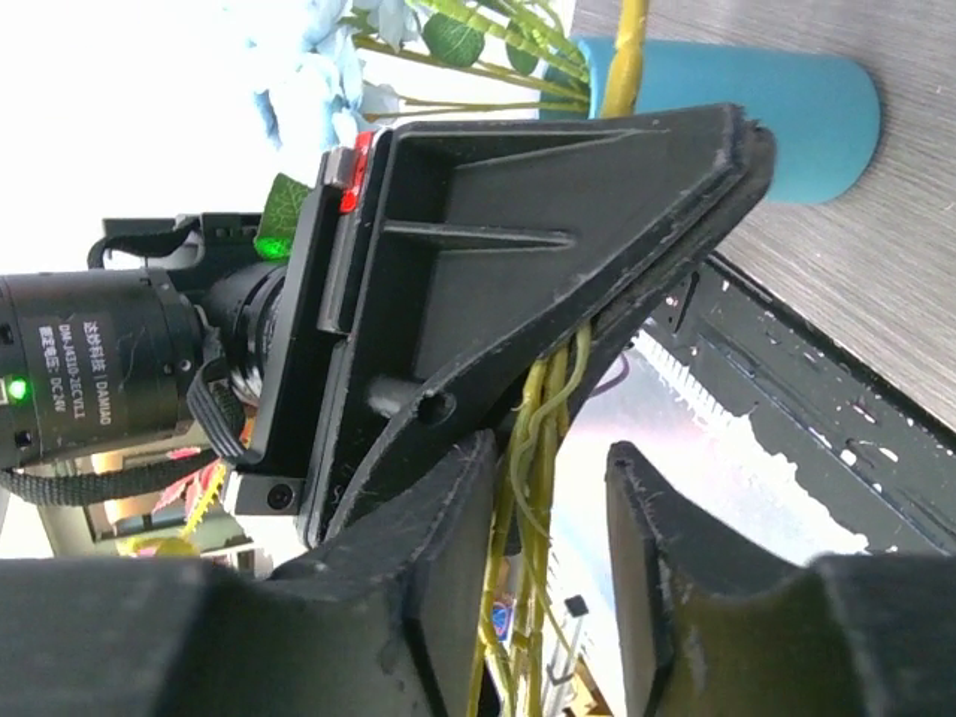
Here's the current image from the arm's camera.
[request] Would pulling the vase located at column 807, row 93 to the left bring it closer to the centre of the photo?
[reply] Yes.
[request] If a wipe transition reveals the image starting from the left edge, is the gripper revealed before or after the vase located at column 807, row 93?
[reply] Before.
